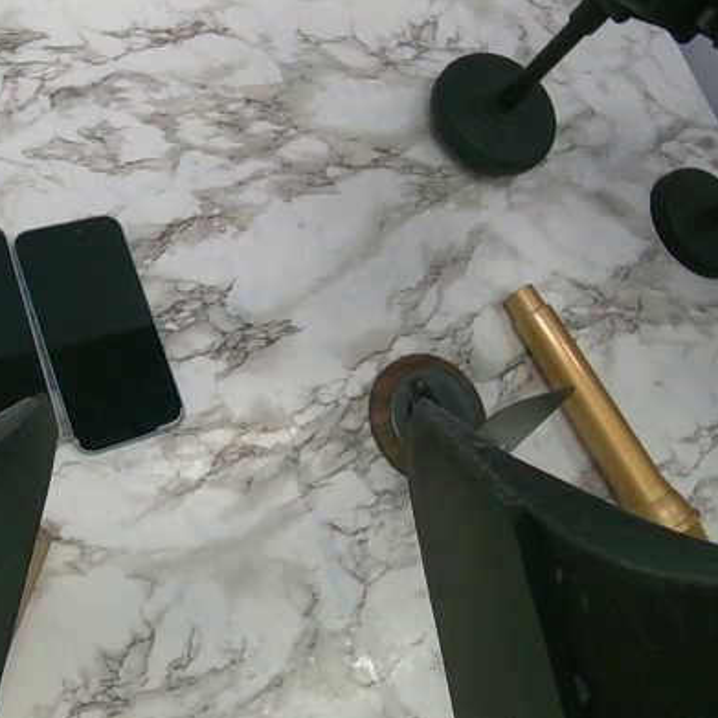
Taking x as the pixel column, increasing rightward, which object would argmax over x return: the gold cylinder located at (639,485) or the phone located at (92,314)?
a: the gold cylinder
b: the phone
a
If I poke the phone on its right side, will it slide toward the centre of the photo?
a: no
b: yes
a
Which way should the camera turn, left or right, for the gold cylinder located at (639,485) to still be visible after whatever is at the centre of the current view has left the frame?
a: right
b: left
a
